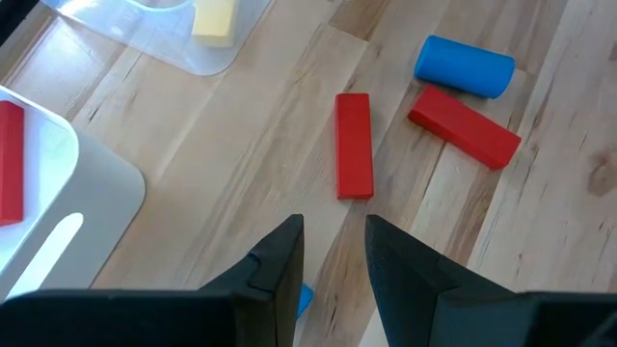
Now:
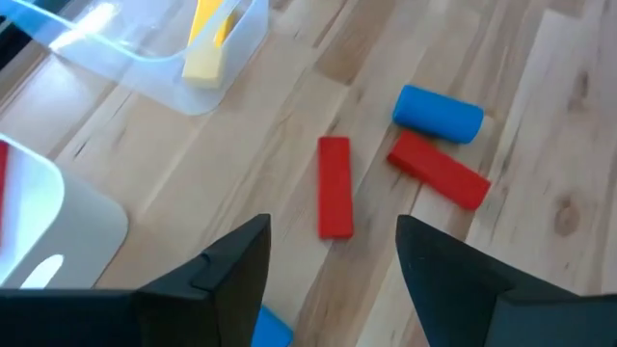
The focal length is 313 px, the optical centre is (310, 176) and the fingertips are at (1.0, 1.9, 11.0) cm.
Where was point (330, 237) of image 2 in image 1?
[349, 198]
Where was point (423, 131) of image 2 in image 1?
[448, 86]
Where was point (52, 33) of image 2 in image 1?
out of view
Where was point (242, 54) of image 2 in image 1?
[254, 9]
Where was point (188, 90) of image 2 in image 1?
[200, 49]
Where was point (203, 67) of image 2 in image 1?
[215, 23]
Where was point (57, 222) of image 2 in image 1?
[74, 178]
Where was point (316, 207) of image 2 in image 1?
[335, 168]
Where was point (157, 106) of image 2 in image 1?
[169, 68]
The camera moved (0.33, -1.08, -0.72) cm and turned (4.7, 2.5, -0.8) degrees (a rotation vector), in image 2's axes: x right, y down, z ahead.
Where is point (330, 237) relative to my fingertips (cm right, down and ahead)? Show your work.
Same point in image 1: (349, 198)
Lens distortion: small
With the camera's turn undone = (349, 198) rotated by (-4.7, -2.5, 0.8) degrees = (335, 224)
Disparity in y = 224 - 237 = -13 px
Pixels from centre = 224 - 176 = 48 px
Depth = (focal length * move down - pixels from centre * move ahead) / disparity = (313 * (-1.08) - 48 * (-0.72)) / (-13) = (-338.04 - (-34.56)) / (-13) = -303.48 / (-13) = 23.3 cm
Right of the camera = (x - centre x) * depth / focal length = (330 - 310) * 23.3 / 313 = 1.5 cm
Down from the camera = (y - centre y) * depth / focal length = (237 - 176) * 23.3 / 313 = 4.5 cm
Offset = (right, down, depth) - fingertips = (1.5, 4.5, 23.3) - (1.0, 1.9, 11.0) = (0.5, 2.6, 12.3) cm
Would closing now pinch that exact spot? no
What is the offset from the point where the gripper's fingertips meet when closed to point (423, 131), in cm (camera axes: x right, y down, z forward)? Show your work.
Same point in image 1: (448, 86)
Lens distortion: small
With the camera's turn undone = (448, 86) rotated by (-4.7, -2.5, 0.8) degrees = (431, 116)
Disparity in y = 116 - 131 = -15 px
Pixels from centre = 116 - 176 = -60 px
Depth = (focal length * move down - pixels from centre * move ahead) / disparity = (313 * (-1.08) - (-60) * (-0.72)) / (-15) = (-338.04 - 43.2) / (-15) = -381.24 / (-15) = 25.4 cm
Right of the camera = (x - centre x) * depth / focal length = (423 - 310) * 25.4 / 313 = 9.2 cm
Down from the camera = (y - centre y) * depth / focal length = (131 - 176) * 25.4 / 313 = -3.7 cm
Offset = (right, down, depth) - fingertips = (9.2, -3.7, 25.4) - (1.0, 1.9, 11.0) = (8.2, -5.6, 14.4) cm
Would closing now pinch that exact spot? no
